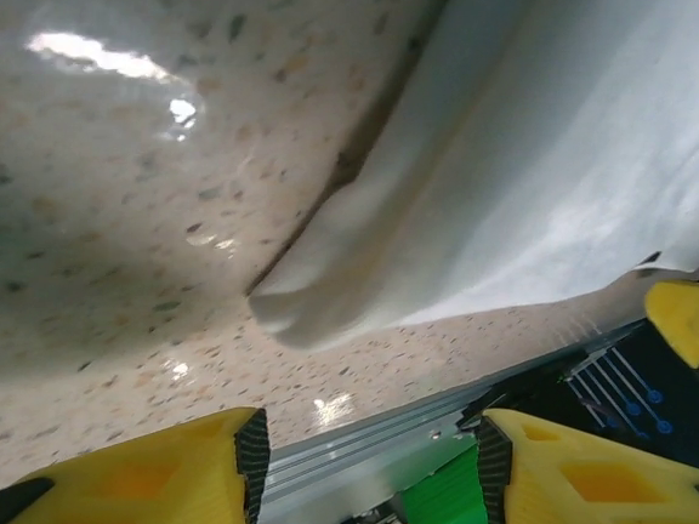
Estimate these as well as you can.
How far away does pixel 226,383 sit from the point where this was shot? Approximately 0.125 meters.
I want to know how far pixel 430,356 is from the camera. Approximately 0.207 meters.
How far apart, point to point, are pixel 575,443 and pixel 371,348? Approximately 0.092 meters.
